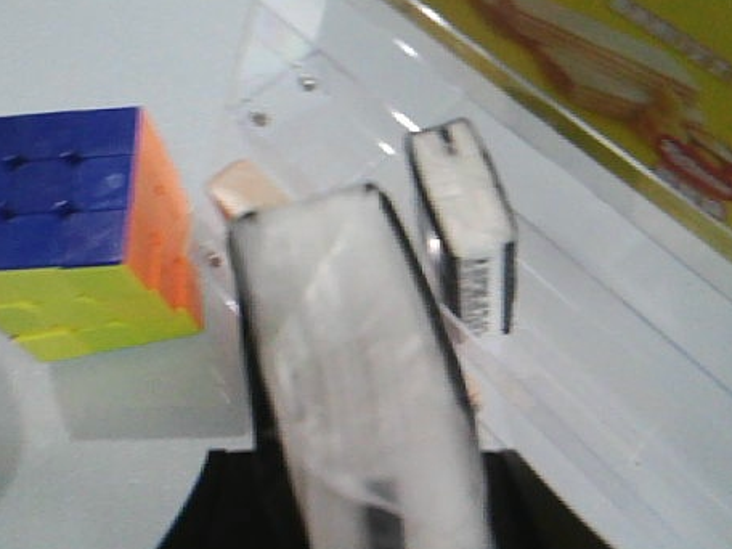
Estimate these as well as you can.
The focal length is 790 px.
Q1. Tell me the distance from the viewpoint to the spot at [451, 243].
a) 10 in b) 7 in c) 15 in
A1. a) 10 in

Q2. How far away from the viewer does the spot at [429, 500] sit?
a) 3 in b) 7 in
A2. a) 3 in

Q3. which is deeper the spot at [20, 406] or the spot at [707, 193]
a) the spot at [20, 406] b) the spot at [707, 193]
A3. a) the spot at [20, 406]

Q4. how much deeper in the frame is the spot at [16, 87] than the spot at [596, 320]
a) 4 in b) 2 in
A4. a) 4 in

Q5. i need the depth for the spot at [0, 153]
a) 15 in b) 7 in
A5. a) 15 in

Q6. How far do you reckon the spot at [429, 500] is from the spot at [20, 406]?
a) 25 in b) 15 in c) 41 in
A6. b) 15 in

